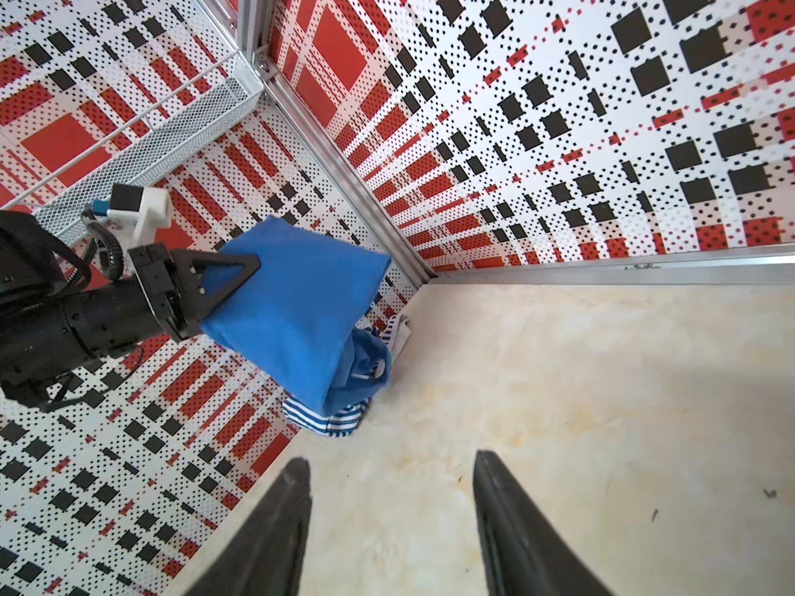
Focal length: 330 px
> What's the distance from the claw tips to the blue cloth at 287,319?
25.6 centimetres in a straight line.
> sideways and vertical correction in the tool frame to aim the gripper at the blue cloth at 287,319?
Shift 9.8 centimetres left and 8.3 centimetres down.
